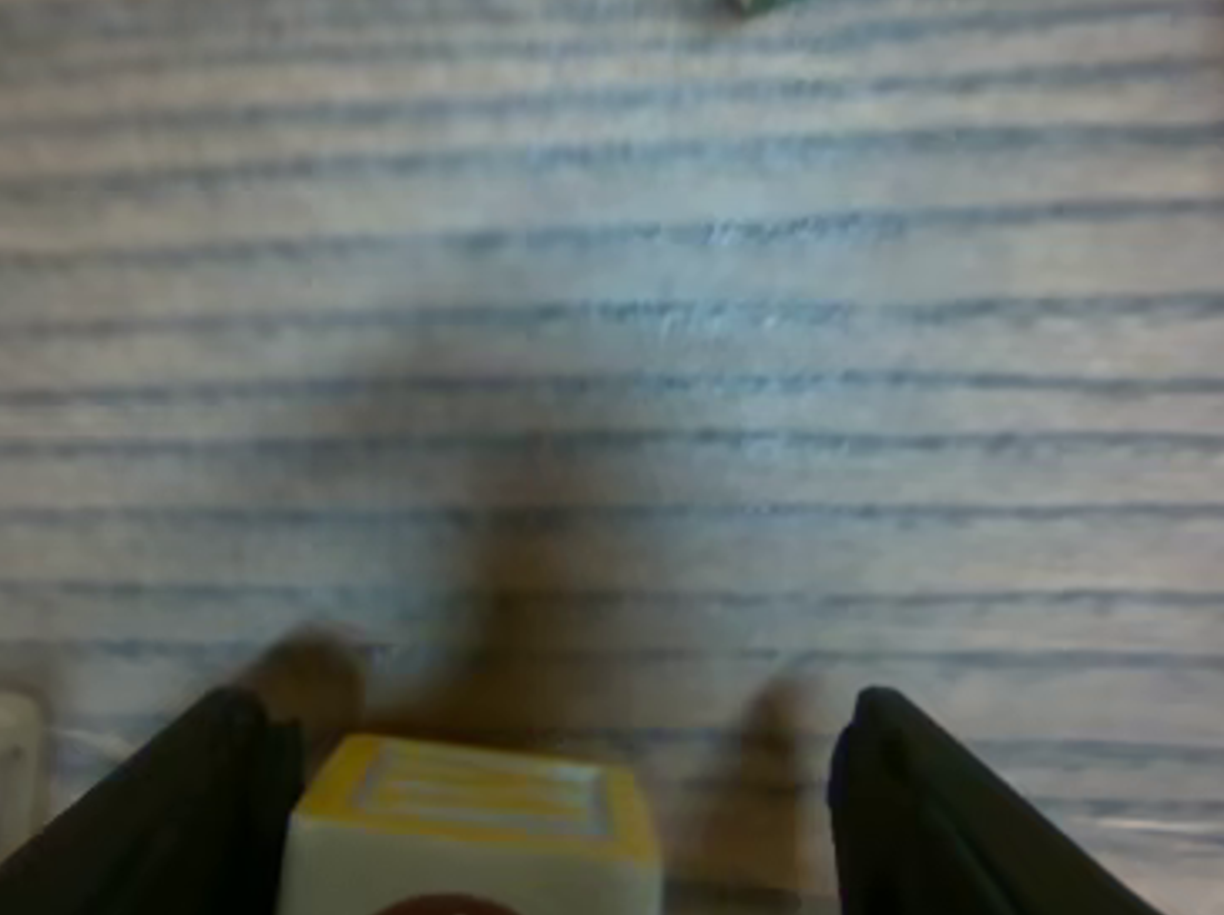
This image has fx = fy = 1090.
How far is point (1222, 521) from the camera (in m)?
0.12
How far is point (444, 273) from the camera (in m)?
0.12
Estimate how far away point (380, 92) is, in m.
0.12
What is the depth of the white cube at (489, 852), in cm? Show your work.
True size ≈ 2.6 cm
Edge pixels: (290, 852), (655, 852)
Size in the image = 655 − 290 = 365 px
Depth = focal length × true size / size in the image = 1090 × 2.6 / 365 = 7.8 cm
